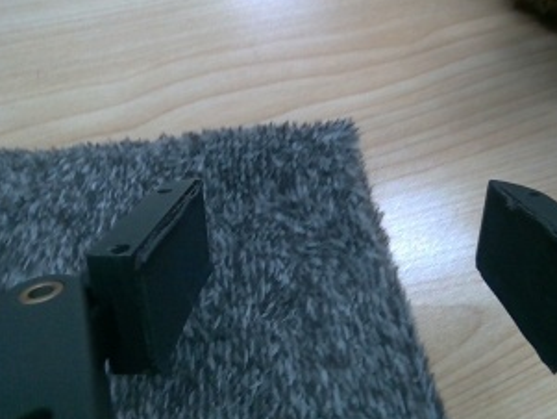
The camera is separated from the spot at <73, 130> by 0.165m.
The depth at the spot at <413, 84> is 0.173m.
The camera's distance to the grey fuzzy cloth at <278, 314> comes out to 0.120m.
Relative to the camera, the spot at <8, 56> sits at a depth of 0.186m.
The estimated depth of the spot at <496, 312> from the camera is 0.125m.
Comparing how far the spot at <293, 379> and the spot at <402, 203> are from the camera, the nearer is the spot at <293, 379>.
